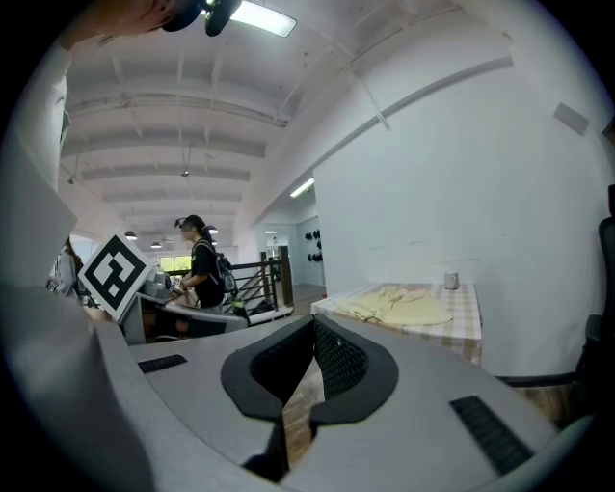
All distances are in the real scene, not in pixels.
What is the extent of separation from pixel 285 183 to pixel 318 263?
3207 mm

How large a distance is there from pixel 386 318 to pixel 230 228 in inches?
238.52

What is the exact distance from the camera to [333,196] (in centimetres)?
149.3

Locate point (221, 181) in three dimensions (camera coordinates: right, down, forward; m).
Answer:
(-2.686, -1.978, 3.945)

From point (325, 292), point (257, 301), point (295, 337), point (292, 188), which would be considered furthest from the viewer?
point (325, 292)

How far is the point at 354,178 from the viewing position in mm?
1249

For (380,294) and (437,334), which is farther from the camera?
(380,294)

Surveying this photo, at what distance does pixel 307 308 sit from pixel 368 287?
7.381 feet

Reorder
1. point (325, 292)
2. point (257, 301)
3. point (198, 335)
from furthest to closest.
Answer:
point (325, 292)
point (257, 301)
point (198, 335)

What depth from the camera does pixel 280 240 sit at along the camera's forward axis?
515.3 centimetres

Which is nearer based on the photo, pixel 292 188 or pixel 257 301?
pixel 292 188

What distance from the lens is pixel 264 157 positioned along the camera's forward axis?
3177 millimetres

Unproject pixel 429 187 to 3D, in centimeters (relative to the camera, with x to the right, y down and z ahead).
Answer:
(79.6, -38.3, 74.1)

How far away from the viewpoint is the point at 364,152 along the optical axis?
112.2 centimetres

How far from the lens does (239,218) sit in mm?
5377

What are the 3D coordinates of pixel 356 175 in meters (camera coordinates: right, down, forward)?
(0.447, -0.657, 1.226)

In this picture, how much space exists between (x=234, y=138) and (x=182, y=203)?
3.30m

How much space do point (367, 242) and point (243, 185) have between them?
15.198 feet

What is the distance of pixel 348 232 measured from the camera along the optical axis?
1352 millimetres

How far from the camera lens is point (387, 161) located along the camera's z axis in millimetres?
968

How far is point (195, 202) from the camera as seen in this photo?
4.39 m

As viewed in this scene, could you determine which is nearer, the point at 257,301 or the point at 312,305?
the point at 312,305

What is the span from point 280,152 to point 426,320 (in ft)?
9.97
